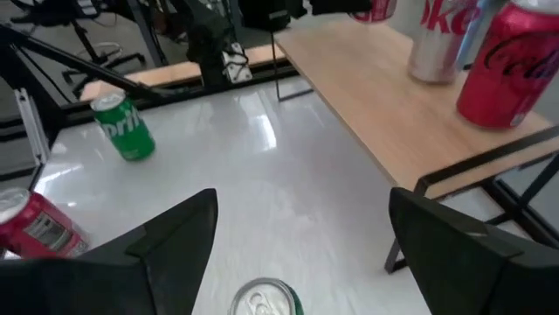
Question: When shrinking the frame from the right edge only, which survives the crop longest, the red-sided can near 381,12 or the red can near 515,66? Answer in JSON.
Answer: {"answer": "the red-sided can"}

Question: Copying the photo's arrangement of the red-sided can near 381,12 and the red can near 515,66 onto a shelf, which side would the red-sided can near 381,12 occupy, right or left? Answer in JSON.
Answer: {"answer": "left"}

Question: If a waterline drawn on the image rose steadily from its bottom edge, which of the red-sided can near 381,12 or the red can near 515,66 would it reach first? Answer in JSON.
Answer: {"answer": "the red can"}

